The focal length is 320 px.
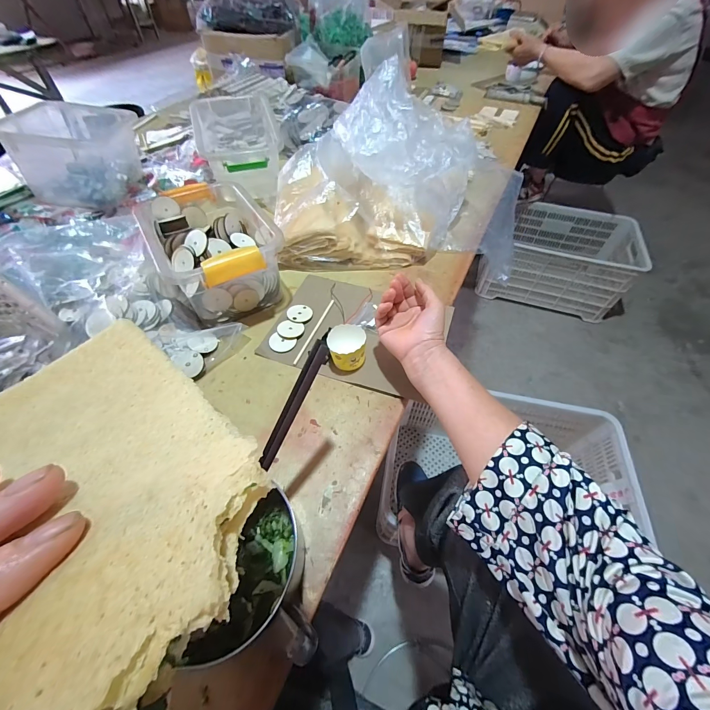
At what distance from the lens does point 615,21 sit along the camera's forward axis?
1.24 meters

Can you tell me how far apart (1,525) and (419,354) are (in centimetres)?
35.5

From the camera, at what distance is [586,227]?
59.52 inches

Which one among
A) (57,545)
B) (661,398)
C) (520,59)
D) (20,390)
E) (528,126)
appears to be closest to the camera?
(57,545)

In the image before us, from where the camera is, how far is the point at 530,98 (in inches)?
42.52

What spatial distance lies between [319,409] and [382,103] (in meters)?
0.54

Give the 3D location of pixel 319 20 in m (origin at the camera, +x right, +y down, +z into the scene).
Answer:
(-0.114, -1.079, 1.034)

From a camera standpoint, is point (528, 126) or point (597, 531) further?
point (528, 126)

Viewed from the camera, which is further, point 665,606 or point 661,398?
point 661,398

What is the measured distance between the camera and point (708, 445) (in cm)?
112.5

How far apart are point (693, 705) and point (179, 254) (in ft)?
2.12

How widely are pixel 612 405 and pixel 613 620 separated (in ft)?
4.41

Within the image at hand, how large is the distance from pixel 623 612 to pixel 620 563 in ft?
0.11

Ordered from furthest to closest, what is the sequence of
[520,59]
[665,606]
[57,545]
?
[520,59]
[665,606]
[57,545]

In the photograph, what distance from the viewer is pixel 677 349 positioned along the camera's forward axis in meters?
1.39

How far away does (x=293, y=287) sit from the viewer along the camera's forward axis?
0.60 m

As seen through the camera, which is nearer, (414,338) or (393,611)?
(414,338)

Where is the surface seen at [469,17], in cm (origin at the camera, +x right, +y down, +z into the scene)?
(61.4, -181.0, 171.8)

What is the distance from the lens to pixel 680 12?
2.815ft

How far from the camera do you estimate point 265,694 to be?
0.915 feet

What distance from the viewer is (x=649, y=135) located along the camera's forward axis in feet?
3.78

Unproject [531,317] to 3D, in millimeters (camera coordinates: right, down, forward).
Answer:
(839, -181, 1527)

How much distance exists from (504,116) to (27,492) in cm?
136.0
